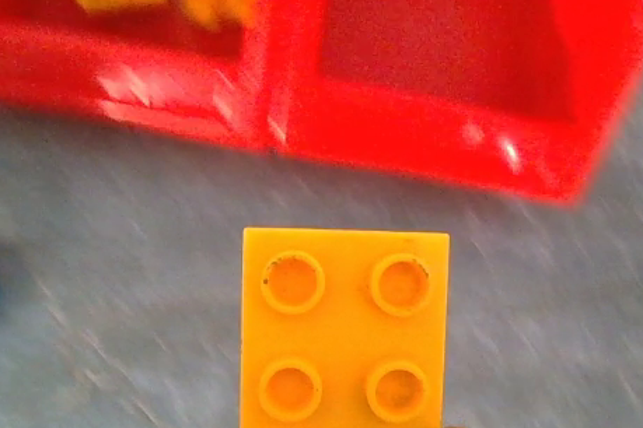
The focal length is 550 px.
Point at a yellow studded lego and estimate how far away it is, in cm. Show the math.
Position in the image: (342, 307)
Edges: (241, 412), (440, 417)
Apparent size = √((440 - 241)² + (417 - 412)²) = 199 px
Real size ≈ 3.1 cm
Depth = focal length · real size / apparent size = 550 · 3.1 / 199 = 8.6 cm
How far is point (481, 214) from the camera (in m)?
0.24
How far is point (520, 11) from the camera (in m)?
0.26
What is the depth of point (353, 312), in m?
0.08
